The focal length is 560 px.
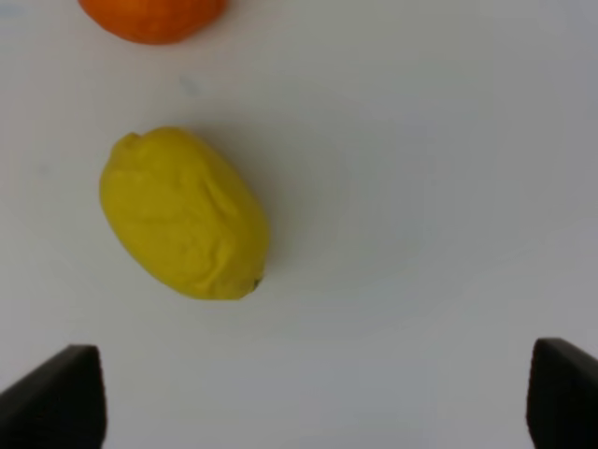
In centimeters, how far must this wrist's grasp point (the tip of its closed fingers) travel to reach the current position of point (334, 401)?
17.3

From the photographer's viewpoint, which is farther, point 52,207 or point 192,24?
point 52,207

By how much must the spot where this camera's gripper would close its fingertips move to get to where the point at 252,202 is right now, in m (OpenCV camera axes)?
(-0.024, -0.042, 0.124)

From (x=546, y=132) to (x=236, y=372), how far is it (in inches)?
7.52

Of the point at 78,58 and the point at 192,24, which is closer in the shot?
the point at 192,24

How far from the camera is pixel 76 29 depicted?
28.2 centimetres

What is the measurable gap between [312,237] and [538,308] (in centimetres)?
11.4

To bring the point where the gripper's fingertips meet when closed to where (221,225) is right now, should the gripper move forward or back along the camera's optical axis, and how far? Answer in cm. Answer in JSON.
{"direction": "forward", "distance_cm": 10.8}

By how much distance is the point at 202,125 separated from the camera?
0.28 metres

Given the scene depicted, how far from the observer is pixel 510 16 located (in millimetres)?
272

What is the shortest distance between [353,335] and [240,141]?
111 millimetres

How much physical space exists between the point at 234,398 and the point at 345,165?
0.13m

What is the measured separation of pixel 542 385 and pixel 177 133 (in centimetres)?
17.5

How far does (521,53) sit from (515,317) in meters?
0.13

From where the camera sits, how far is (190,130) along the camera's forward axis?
0.28 meters

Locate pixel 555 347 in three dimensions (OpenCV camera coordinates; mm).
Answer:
(50, 23, 110)

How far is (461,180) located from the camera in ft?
0.90

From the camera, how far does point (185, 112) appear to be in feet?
0.92

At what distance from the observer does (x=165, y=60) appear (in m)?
0.28

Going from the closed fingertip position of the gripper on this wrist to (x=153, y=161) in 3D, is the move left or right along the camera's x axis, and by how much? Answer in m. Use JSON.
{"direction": "left", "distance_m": 0.063}

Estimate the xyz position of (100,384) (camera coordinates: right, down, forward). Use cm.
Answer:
(-4.1, 3.3, 11.9)

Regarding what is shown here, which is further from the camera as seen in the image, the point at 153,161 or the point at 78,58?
the point at 78,58

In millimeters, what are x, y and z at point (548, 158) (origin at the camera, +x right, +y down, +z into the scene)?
(120, -34, 272)

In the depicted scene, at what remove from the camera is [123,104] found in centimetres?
28.2

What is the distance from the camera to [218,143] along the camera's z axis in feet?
0.92
